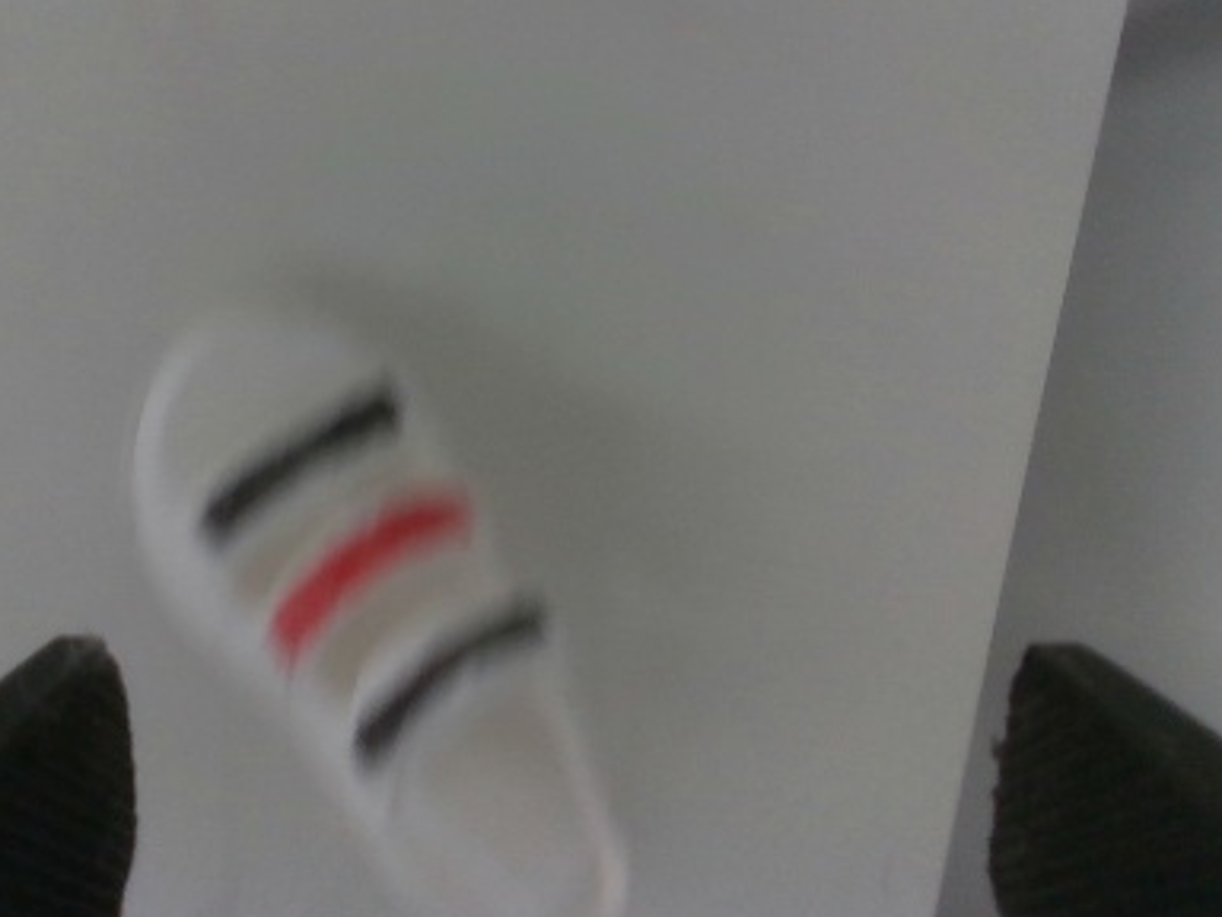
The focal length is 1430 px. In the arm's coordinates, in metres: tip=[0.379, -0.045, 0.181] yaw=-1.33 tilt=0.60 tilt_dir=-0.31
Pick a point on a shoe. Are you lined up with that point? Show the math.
Shoe: pixel (367, 603)
Spot straight below the gripper: (268, 663)
Error right in the picture ~ 0.014 m
Error up in the picture ~ 0.010 m
Picture right, in the arm's axes = (cos(yaw), sin(yaw)) = (cos(-1.33), sin(-1.33)) = (0.238, -0.971)
Picture up, in the arm's axes = (-sin(yaw), cos(yaw)) = (0.971, 0.238)
Move = error right * picture right + error up * picture up = 0.014 * (0.238, -0.971) + 0.010 * (0.971, 0.238) = (0.013, -0.011) m
Goal = tip + move = (0.379, -0.045) + (0.013, -0.011) = (0.392, -0.056) m
Distance to move = sqrt(0.013**2 + (-0.011)**2) = 0.017 m
Lined up (within 0.02 m)? 0.017 < 0.02, so yes
